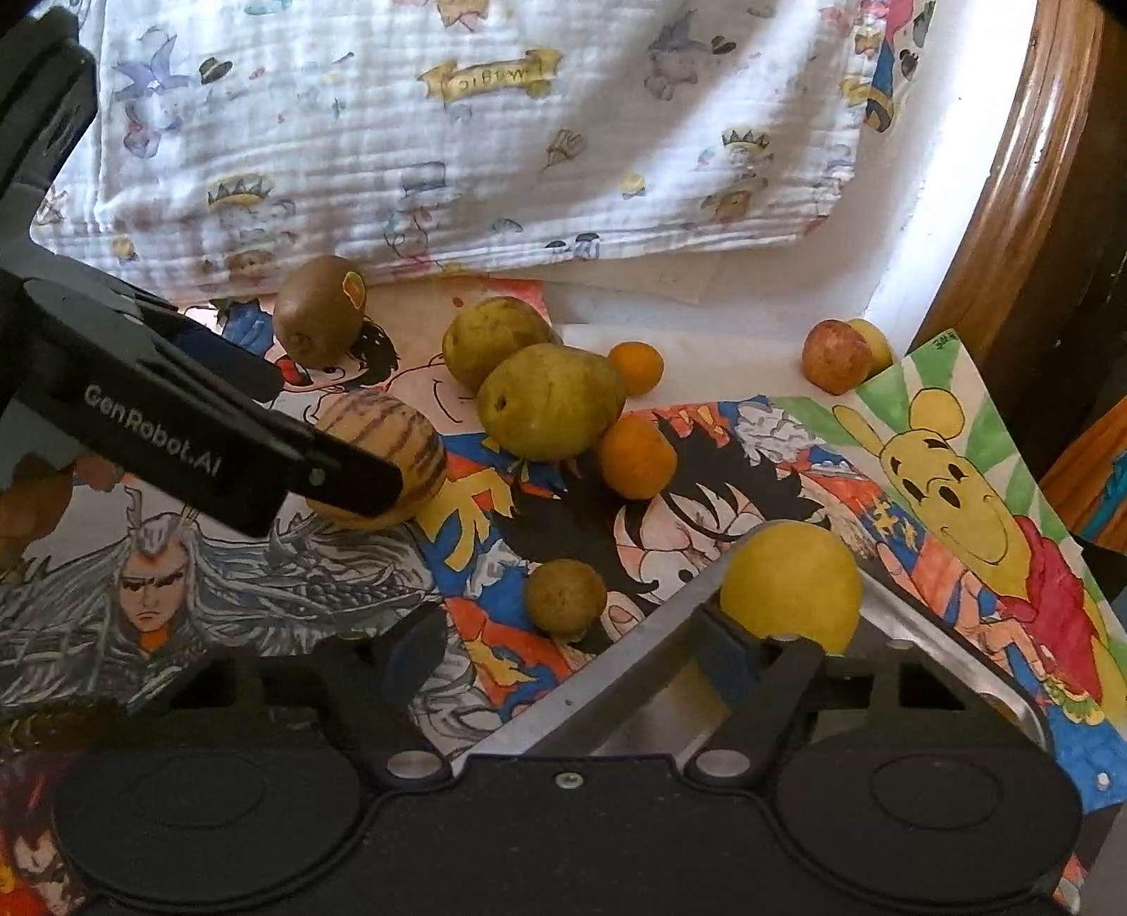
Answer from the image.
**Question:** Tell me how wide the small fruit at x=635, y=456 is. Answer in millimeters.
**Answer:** About 36 millimetres across.

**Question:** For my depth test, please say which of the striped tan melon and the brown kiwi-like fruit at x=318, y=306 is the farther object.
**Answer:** That's the brown kiwi-like fruit.

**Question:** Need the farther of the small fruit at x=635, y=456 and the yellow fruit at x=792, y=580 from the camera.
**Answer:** That would be the small fruit.

